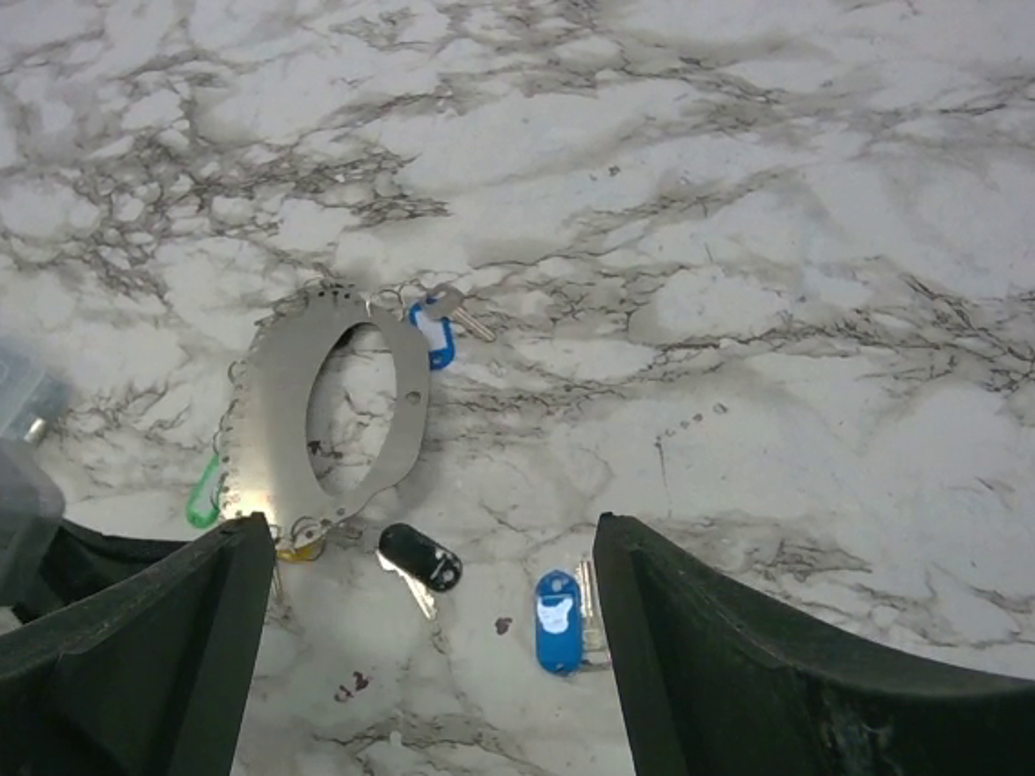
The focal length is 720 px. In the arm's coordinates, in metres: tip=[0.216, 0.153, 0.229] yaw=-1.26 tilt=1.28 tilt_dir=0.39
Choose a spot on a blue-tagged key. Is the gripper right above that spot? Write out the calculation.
Blue-tagged key: pixel (438, 328)
Where the gripper would land: (566, 653)
Error right in the picture: about -0.063 m
Error up in the picture: about 0.190 m
Picture right, in the arm's axes = (cos(yaw), sin(yaw)) = (cos(-1.26), sin(-1.26)) = (0.306, -0.952)
Picture up, in the arm's axes = (-sin(yaw), cos(yaw)) = (0.952, 0.306)
Move = error right * picture right + error up * picture up = -0.063 * (0.306, -0.952) + 0.190 * (0.952, 0.306) = (0.162, 0.118) m
Target = tip + move = (0.216, 0.153) + (0.162, 0.118) = (0.378, 0.271) m
Distance to move = sqrt(0.162^2 + 0.118^2) = 0.200 m
Lined up (within 0.02 m)? 0.200 >= 0.02, so no
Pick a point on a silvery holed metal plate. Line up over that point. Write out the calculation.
Silvery holed metal plate: pixel (272, 481)
Where the gripper would land: (566, 653)
Error right in the picture: about -0.153 m
Error up in the picture: about 0.096 m
Picture right, in the arm's axes = (cos(yaw), sin(yaw)) = (cos(-1.26), sin(-1.26)) = (0.306, -0.952)
Picture up, in the arm's axes = (-sin(yaw), cos(yaw)) = (0.952, 0.306)
Move = error right * picture right + error up * picture up = -0.153 * (0.306, -0.952) + 0.096 * (0.952, 0.306) = (0.045, 0.175) m
Target = tip + move = (0.216, 0.153) + (0.045, 0.175) = (0.261, 0.328) m
Distance to move = sqrt(0.045^2 + 0.175^2) = 0.181 m
Lined up to begin with (within 0.02 m)? 0.181 >= 0.02, so no
